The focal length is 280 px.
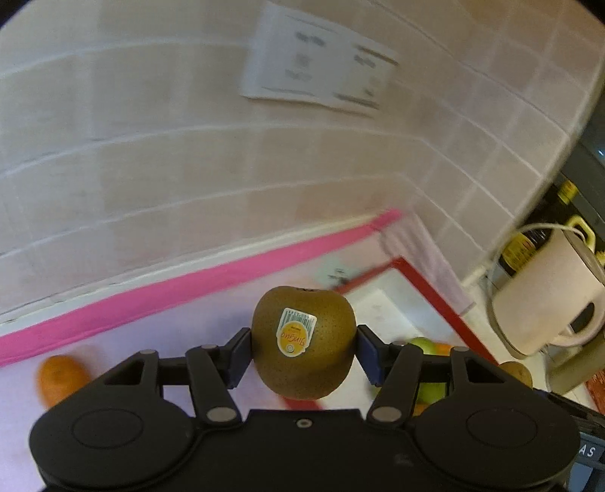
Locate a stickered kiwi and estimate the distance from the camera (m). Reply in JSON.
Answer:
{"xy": [303, 346], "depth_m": 0.120}

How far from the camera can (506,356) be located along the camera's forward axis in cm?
37.2

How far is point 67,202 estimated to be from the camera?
164 mm

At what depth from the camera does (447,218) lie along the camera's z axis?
41.0cm

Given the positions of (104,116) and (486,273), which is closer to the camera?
(104,116)

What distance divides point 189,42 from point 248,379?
11.63 inches

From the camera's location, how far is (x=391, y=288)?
1.267 ft

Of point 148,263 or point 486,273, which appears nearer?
point 148,263

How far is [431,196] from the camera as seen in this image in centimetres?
42.2

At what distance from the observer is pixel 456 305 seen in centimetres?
39.7

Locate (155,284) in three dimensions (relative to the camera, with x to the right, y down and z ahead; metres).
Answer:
(-0.160, 0.021, 0.272)

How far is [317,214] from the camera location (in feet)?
1.301

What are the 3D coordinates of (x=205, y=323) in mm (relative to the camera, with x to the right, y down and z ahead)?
(-106, 62, 281)

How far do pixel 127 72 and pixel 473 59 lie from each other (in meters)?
0.433

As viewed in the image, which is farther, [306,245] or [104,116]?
[306,245]

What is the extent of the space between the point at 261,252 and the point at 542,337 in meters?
0.526

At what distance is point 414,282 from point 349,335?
0.260 metres

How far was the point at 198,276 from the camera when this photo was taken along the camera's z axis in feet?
0.983
